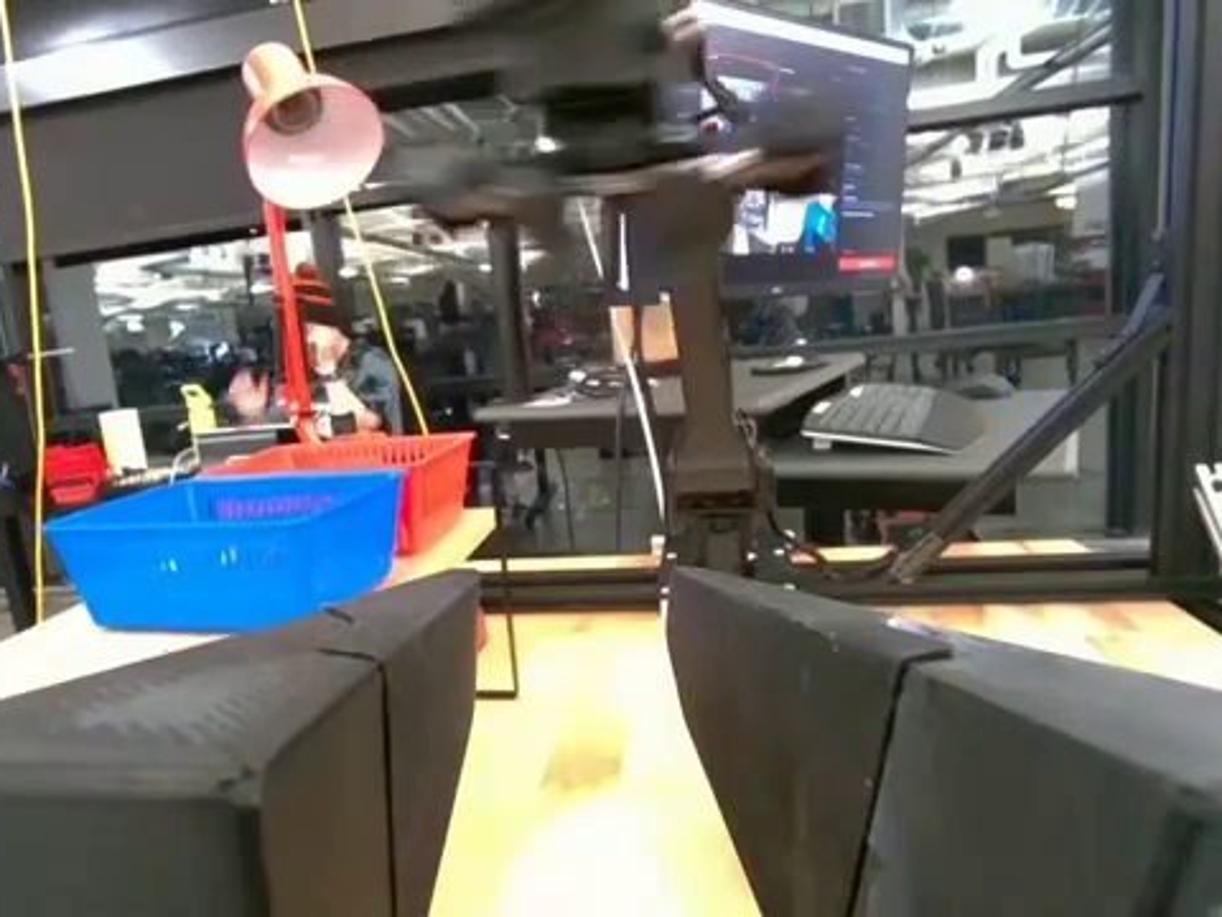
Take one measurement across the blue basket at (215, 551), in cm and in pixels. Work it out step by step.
True size ≈ 17.3 cm
Edges: (64, 564), (394, 545)
Apparent size = √((394 − 64)² + (564 − 545)²) = 331 px
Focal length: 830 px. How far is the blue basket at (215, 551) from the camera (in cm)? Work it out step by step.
Distance from the camera = focal length × true size ÷ apparent size = 830 × 17.3 ÷ 331 = 43.4 cm
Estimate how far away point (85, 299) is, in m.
3.593
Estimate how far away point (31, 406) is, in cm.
274.7
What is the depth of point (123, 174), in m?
3.483
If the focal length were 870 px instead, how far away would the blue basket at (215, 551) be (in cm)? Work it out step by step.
Distance from the camera = focal length × true size ÷ apparent size = 870 × 17.3 ÷ 331 = 45.5 cm
